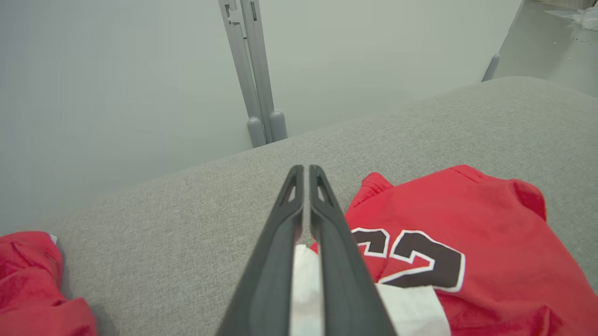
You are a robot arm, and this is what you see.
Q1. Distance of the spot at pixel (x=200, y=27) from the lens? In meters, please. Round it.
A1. 0.44

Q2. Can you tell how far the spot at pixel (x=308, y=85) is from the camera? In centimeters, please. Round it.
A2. 62

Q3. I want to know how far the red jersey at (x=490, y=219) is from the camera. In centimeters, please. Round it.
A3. 18

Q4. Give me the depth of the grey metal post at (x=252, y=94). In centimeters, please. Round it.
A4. 58

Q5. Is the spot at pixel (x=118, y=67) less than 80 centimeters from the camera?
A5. yes

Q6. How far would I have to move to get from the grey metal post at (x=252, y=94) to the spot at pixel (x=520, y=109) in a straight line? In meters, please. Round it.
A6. 0.53

